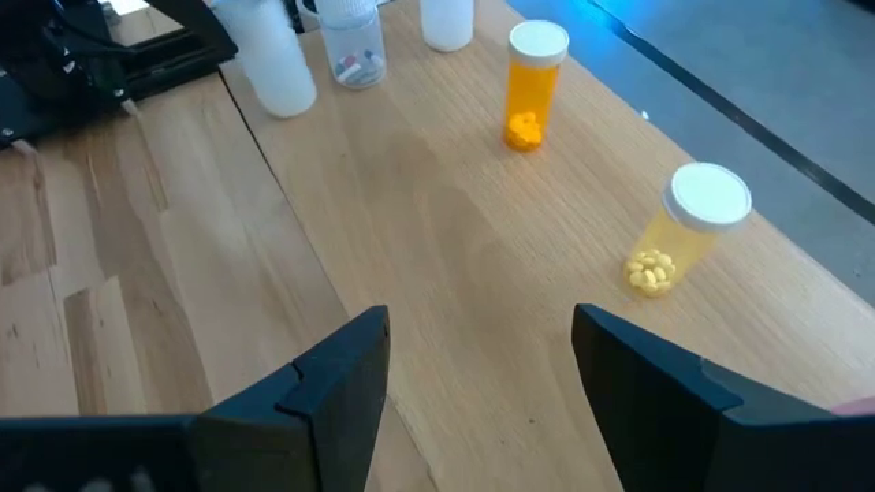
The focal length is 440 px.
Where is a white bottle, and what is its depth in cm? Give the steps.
Location: (447, 36)
Opposite edges: (423, 25), (473, 25)
Size in the image = 473 − 423 = 50 px
True size ≈ 3.2 cm
Depth = focal length × true size ÷ size in the image = 440 × 3.2 ÷ 50 = 28.2 cm
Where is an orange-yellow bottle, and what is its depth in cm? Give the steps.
Location: (539, 38)
Opposite edges: (508, 84), (556, 87)
Size in the image = √((556 − 508)² + (87 − 84)²) = 48 px
True size ≈ 2.3 cm
Depth = focal length × true size ÷ size in the image = 440 × 2.3 ÷ 48 = 21.1 cm
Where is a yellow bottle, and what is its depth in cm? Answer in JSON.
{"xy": [706, 196], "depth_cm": 14.8}
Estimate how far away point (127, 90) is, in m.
0.469
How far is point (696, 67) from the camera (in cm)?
175.4
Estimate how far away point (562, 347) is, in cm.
18.5
